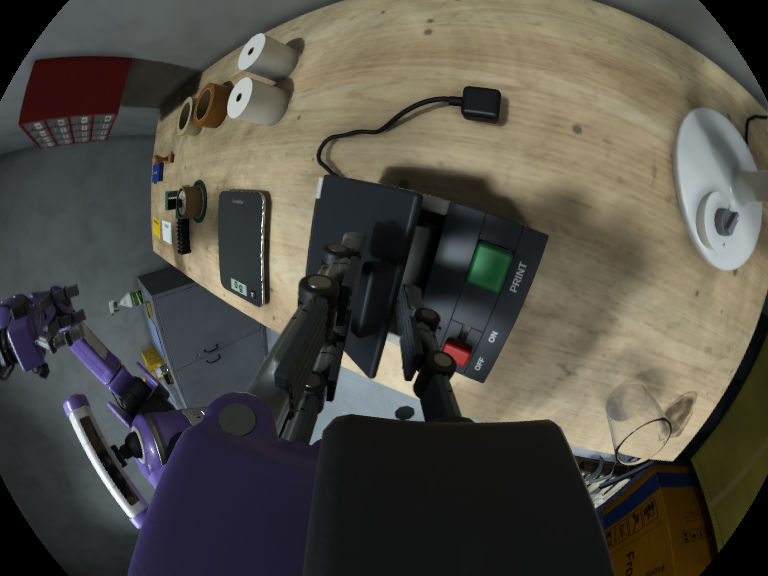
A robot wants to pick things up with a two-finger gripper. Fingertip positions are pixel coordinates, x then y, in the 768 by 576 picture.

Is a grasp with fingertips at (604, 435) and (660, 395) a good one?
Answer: Yes

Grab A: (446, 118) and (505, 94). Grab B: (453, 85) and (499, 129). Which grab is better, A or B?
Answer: A

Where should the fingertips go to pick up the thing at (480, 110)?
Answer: [[436, 93], [487, 140]]

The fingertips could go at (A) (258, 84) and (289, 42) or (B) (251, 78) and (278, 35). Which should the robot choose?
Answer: B

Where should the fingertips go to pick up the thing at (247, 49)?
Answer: [[251, 78], [278, 35]]

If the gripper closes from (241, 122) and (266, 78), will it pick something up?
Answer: Yes

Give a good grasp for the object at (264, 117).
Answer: [[244, 125], [264, 77]]

